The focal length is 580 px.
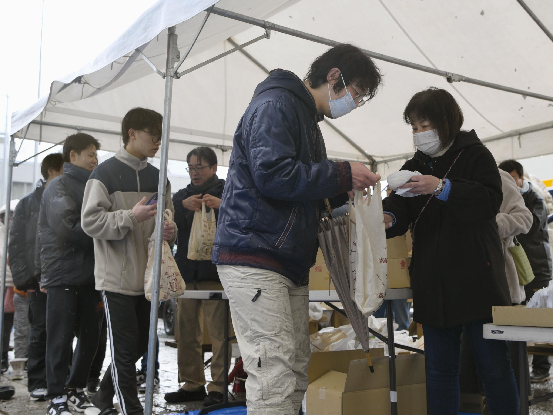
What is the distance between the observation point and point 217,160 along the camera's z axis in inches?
212

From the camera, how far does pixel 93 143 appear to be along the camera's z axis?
3.91 metres

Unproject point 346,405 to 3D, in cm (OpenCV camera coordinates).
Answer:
(33, 93, 275)

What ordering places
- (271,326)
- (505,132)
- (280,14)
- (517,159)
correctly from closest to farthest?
(271,326)
(280,14)
(505,132)
(517,159)

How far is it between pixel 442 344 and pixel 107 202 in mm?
1878

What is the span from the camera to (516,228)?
9.81ft

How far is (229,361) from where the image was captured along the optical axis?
4072mm

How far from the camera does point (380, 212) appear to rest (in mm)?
2301

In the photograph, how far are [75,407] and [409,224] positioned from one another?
2523mm

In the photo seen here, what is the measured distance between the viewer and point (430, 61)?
5.06 metres

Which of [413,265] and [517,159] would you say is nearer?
[413,265]

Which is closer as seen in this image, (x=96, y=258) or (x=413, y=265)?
(x=413, y=265)

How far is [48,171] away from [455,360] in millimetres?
3360

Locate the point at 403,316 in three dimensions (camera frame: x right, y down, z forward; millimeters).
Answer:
(1435, 1232, 6548)

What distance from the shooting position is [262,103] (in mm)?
2000

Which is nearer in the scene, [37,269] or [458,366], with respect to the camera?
[458,366]

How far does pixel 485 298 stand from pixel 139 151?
2.01 meters

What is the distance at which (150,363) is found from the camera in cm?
255

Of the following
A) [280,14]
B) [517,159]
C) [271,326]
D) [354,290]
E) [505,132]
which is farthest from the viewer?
[517,159]

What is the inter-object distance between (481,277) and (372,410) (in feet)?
3.09

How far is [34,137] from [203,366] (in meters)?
2.64

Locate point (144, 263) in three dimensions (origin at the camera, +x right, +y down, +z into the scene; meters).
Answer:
(-0.71, 0.30, 3.23)

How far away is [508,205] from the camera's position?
10.1 feet
